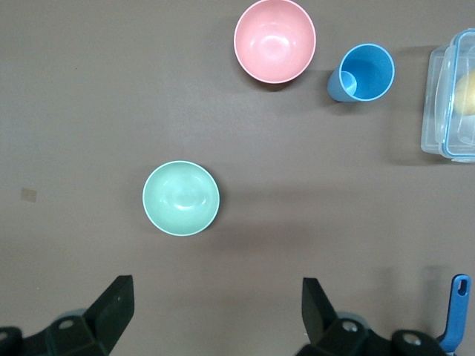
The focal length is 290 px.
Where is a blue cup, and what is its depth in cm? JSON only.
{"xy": [364, 77], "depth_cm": 49.8}
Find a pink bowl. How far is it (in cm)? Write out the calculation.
Pixel: (274, 33)
Edges: (234, 41), (315, 41)
Size in pixels = 315 - 234 = 81 px
True size: about 13.6 cm
Distance = focal length * true size / size in pixels = 290 * 13.6 / 81 = 48.7 cm
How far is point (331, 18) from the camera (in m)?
0.514
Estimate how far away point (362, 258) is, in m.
0.571
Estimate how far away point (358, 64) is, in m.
0.483
